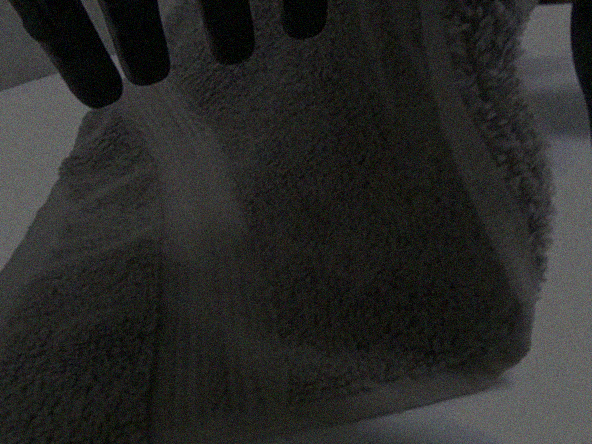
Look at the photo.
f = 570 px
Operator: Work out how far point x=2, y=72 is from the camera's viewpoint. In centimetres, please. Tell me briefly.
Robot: Roughly 69.2 centimeters.
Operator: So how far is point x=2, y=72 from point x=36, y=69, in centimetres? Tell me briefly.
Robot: ~4.3 centimeters
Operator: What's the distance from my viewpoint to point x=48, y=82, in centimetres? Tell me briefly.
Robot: It's about 70.0 centimeters away.
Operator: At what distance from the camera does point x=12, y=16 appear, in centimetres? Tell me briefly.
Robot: 69.1 centimeters, roughly.
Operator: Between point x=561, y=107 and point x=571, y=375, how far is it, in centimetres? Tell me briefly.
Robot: approx 30.5 centimeters
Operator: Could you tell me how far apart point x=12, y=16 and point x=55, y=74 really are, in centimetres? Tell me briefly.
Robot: About 8.0 centimeters.
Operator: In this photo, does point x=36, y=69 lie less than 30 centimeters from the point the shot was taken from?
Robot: No.
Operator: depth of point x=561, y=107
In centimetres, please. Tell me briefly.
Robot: 45.0 centimeters, roughly.
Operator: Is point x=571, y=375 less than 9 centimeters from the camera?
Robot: No.
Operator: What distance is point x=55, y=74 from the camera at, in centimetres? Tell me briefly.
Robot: The camera is 73.5 centimeters from point x=55, y=74.
